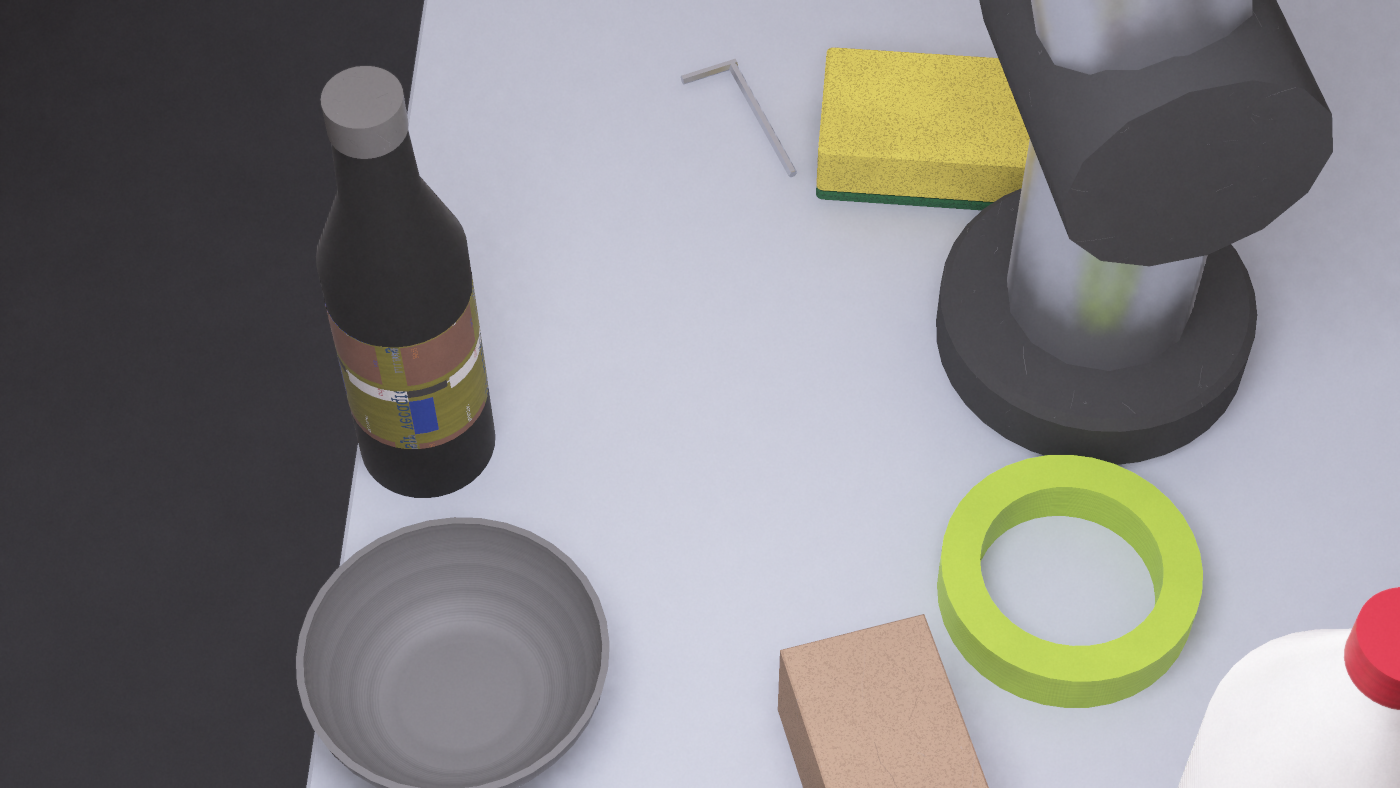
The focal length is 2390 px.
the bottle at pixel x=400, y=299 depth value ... 92.7 centimeters
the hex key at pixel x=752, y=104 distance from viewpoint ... 116.3 centimeters
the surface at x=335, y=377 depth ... 194.4 centimeters
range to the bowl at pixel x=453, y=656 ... 99.7 centimeters
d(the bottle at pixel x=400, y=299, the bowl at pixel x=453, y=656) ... 16.2 centimeters
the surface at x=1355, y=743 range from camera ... 67.2 centimeters
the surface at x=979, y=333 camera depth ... 104.8 centimeters
